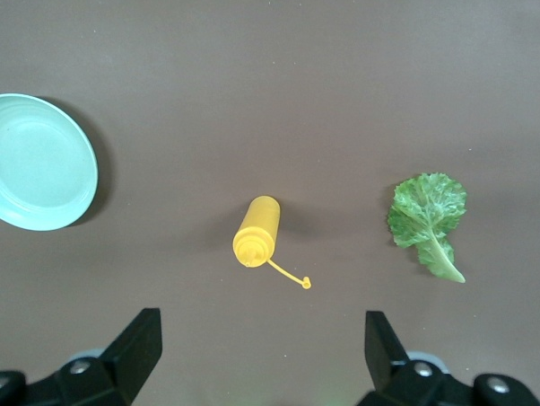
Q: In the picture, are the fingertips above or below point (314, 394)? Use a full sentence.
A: The fingertips appear above point (314, 394) in the picture.
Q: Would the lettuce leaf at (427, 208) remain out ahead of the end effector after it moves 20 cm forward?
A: yes
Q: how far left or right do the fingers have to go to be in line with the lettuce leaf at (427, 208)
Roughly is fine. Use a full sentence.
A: The TCP must translate sideways to align with the lettuce leaf at (427, 208), by 21 cm right.
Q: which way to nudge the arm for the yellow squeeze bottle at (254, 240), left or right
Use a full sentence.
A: To line up with the yellow squeeze bottle at (254, 240), the gripper must shift left.
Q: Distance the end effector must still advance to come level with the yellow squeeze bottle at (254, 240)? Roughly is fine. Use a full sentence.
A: Looking down the gripper's axis, the fingertips are behind the yellow squeeze bottle at (254, 240) by 22 cm.
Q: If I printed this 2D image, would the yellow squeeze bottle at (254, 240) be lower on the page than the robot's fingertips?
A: No.
